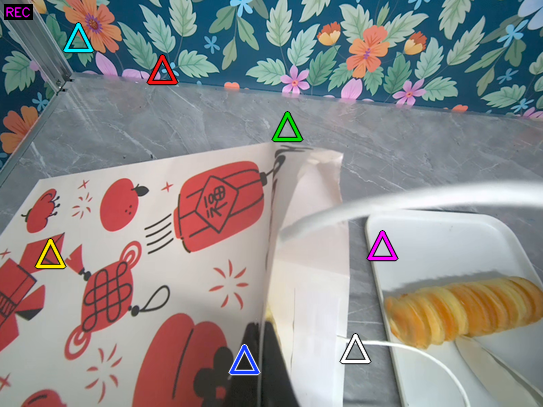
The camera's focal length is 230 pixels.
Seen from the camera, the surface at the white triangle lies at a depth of 10.0 inches.
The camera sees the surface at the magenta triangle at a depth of 12.4 inches.
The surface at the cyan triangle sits 15.9 inches from the camera.
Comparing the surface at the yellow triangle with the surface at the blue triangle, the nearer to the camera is the surface at the blue triangle.
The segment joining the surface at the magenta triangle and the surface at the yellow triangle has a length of 15.0 inches.
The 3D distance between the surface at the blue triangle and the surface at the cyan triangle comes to 22.9 inches.
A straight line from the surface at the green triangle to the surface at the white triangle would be 13.1 inches long.
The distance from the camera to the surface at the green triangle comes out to 16.5 inches.
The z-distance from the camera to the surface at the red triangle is 17.8 inches.
